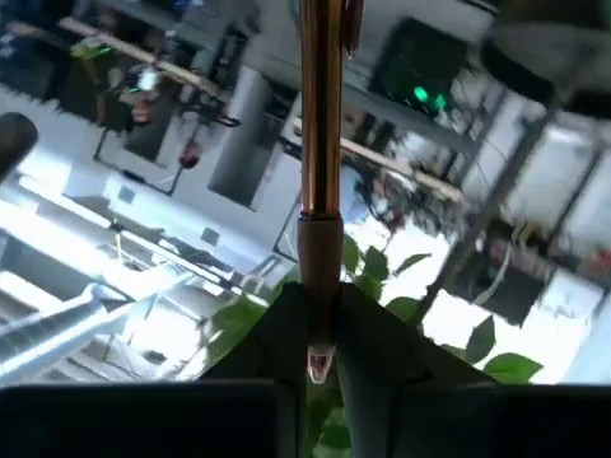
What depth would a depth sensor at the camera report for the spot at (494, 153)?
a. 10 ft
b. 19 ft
a.
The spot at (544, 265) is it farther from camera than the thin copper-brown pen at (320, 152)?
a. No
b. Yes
b.
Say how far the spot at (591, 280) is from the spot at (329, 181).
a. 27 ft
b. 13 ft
b.
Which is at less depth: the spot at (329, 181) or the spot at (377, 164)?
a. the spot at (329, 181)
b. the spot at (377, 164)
a.
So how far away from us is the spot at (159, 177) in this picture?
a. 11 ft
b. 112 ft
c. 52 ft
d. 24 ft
a.
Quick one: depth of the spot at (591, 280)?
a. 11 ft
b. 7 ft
a.
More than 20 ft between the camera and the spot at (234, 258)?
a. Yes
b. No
b.
